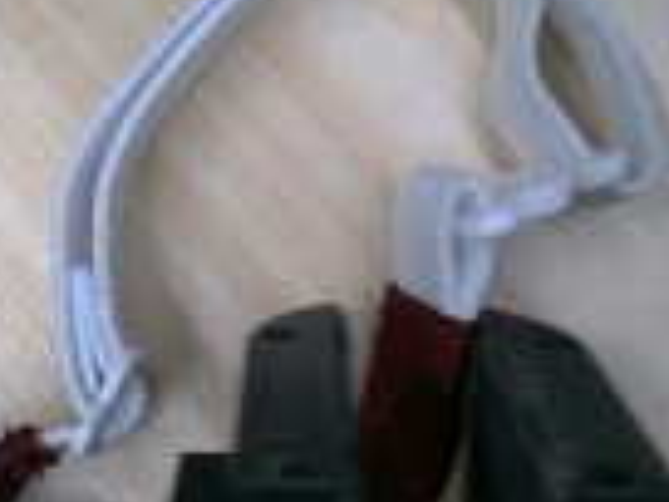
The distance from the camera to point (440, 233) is 3.7 inches.
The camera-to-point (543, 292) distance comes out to 4.5 inches.
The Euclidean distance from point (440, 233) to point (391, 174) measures 0.9 inches.
